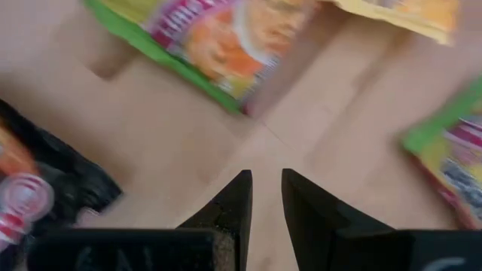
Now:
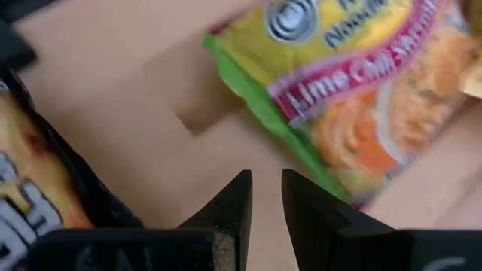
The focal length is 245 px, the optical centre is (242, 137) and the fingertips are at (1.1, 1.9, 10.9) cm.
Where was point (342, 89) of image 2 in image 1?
[199, 14]
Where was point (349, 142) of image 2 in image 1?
[217, 55]
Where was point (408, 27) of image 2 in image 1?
out of view
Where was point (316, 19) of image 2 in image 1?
out of view
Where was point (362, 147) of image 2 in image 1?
[229, 57]
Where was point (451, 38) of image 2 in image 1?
out of view
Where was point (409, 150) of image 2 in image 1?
[272, 52]
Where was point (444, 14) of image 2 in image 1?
out of view
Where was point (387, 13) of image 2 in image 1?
out of view
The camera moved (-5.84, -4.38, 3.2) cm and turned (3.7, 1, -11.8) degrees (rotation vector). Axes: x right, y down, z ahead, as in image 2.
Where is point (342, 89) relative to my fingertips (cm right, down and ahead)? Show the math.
Same point in image 1: (199, 14)
Lens distortion: small
Corrected for the turn = (199, 14) rotated by (-3.7, -1, 11.8) degrees = (220, 27)
Parallax in x = 220 - 342 = -122 px
Pixels from centre = 220 - 242 = -22 px
Depth = (focal length × move right - pixels from centre × move ahead) / parallax = (245 × (-5.84) - (-22) × 3.2) / (-122) = (-1430.8 - (-70.4)) / (-122) = -1360.4 / (-122) = 11.2 cm
Right of the camera = (x - centre x) × depth / focal length = (342 - 242) × 11.2 / 245 = 4.6 cm
Down from the camera = (y - centre y) × depth / focal length = (89 - 137) × 11.2 / 245 = -2.2 cm
Offset = (right, down, depth) - fingertips = (4.6, -2.2, 11.2) - (1.1, 1.9, 10.9) = (3.5, -4.1, 0.3) cm
If I closed now, would that point be between the fingertips? no
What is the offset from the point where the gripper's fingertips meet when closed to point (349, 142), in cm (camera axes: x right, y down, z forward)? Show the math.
Same point in image 1: (217, 55)
Lens distortion: small
Corrected for the turn = (217, 55) rotated by (-3.7, -1, 11.8) degrees = (229, 68)
Parallax in x = 229 - 349 = -120 px
Pixels from centre = 229 - 242 = -13 px
Depth = (focal length × move right - pixels from centre × move ahead) / parallax = (245 × (-5.84) - (-13) × 3.2) / (-120) = (-1430.8 - (-41.6)) / (-120) = -1389.2 / (-120) = 11.6 cm
Right of the camera = (x - centre x) × depth / focal length = (349 - 242) × 11.6 / 245 = 5.1 cm
Down from the camera = (y - centre y) × depth / focal length = (142 - 137) × 11.6 / 245 = 0.2 cm
Offset = (right, down, depth) - fingertips = (5.1, 0.2, 11.6) - (1.1, 1.9, 10.9) = (4.0, -1.7, 0.7) cm
If I closed now, would that point be between the fingertips? maybe
